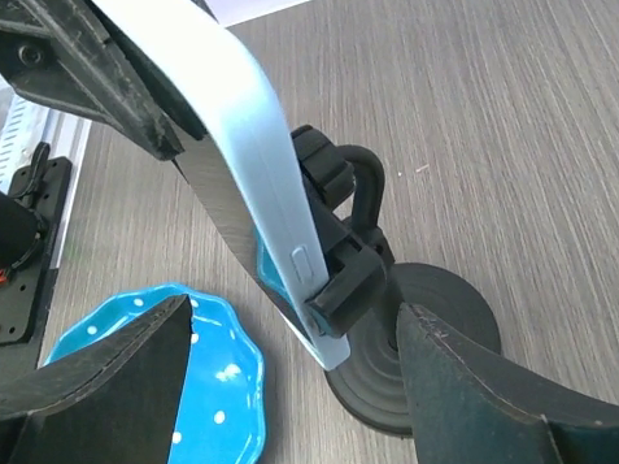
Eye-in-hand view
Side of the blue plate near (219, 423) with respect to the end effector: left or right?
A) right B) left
B)
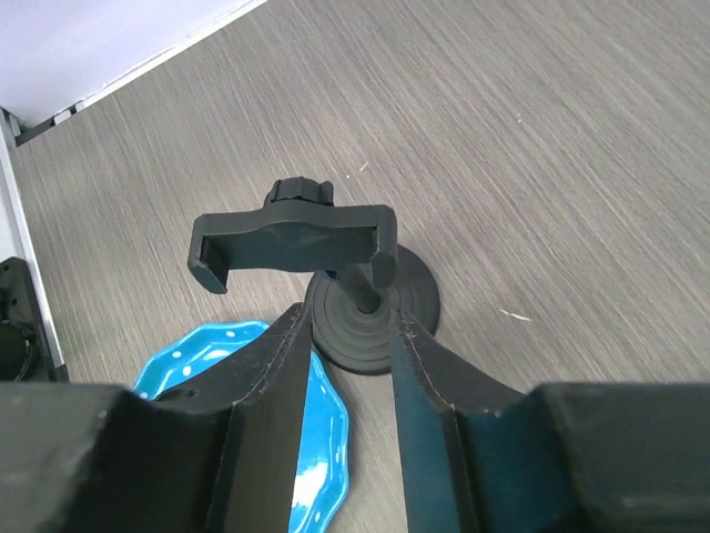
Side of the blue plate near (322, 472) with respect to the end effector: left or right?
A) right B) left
B)
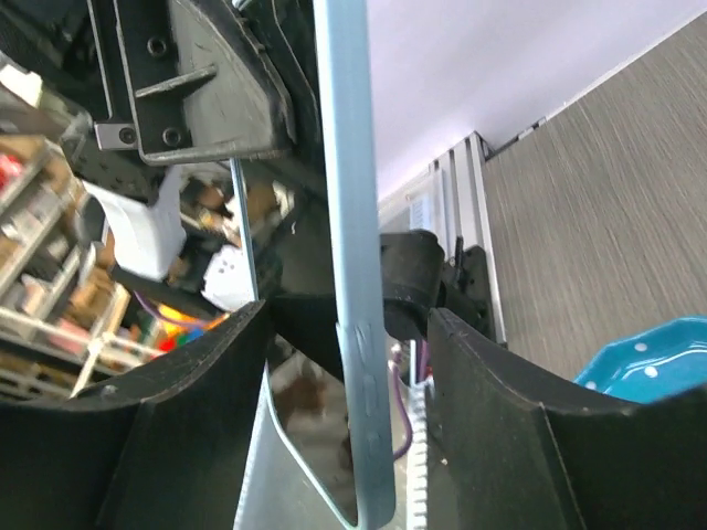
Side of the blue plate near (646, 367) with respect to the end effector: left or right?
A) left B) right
B)
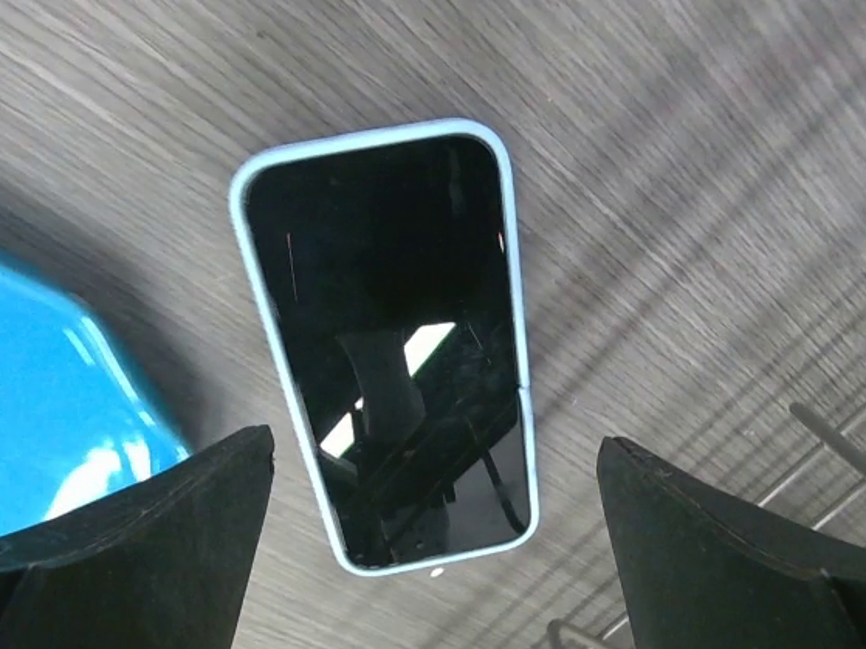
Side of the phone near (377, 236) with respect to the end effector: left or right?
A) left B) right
A)
